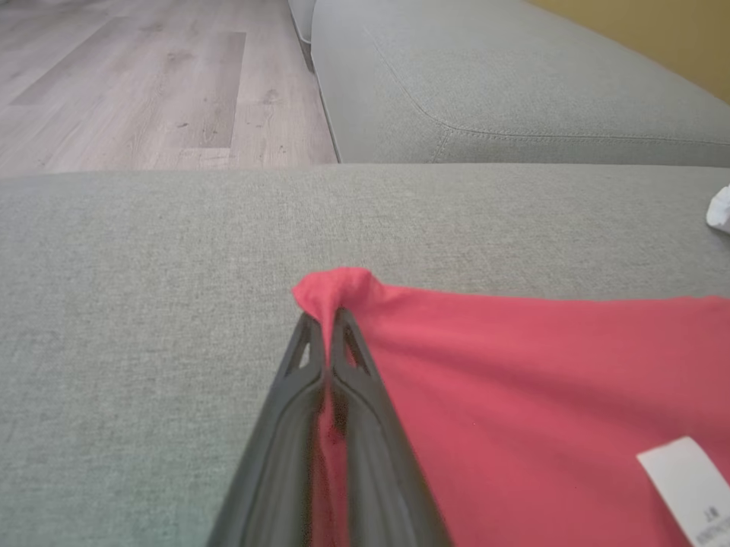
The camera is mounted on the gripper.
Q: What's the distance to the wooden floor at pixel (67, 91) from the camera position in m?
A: 1.160m
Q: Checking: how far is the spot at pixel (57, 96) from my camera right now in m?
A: 1.119m
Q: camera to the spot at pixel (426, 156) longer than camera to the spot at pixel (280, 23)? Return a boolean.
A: false
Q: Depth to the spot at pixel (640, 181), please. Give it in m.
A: 0.299m
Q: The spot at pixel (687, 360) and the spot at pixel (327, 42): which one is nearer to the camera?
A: the spot at pixel (687, 360)
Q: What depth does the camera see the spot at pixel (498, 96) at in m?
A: 0.480m
